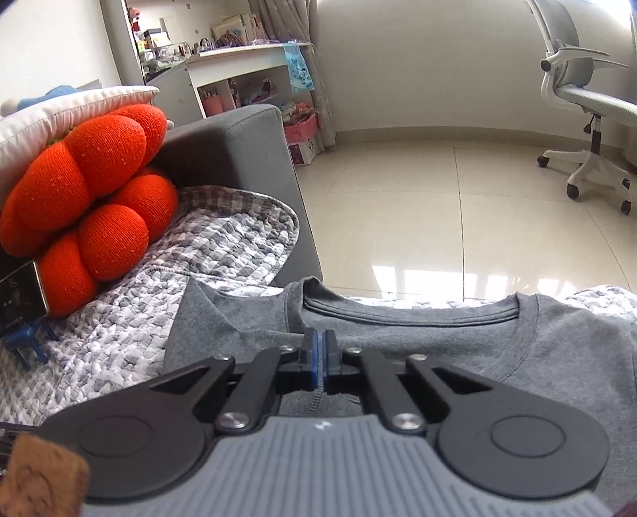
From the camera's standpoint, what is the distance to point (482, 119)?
144.7cm

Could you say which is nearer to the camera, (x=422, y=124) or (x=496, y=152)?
(x=496, y=152)

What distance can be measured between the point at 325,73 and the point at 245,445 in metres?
1.996

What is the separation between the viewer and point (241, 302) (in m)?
0.246

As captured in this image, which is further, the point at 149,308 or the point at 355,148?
the point at 355,148

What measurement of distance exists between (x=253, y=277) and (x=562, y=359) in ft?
1.200

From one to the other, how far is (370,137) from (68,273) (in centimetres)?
183.9

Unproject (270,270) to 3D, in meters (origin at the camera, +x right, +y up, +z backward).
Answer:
(-0.072, -0.009, -0.425)

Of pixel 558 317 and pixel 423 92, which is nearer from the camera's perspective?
pixel 558 317

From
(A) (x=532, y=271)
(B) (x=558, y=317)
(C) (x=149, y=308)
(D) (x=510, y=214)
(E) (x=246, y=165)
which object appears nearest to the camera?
(B) (x=558, y=317)

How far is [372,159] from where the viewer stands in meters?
1.563

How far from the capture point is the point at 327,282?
0.903 m

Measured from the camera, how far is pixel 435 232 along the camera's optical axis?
0.963m

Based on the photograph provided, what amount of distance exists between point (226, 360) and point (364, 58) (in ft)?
6.261

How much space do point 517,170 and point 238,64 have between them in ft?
4.511

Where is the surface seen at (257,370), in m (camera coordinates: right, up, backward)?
(-0.018, -0.032, -0.083)

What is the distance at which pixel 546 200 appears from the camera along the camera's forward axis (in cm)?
94.6

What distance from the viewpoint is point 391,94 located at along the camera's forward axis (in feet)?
5.157

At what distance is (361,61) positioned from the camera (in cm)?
148.7

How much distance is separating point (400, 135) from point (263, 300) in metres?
1.785

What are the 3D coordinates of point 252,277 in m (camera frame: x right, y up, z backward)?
(-0.092, -0.019, -0.399)

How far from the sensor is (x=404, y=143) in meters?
1.685

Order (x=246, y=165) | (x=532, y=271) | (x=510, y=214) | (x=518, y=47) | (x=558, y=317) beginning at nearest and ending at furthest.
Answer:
(x=558, y=317) → (x=246, y=165) → (x=532, y=271) → (x=510, y=214) → (x=518, y=47)
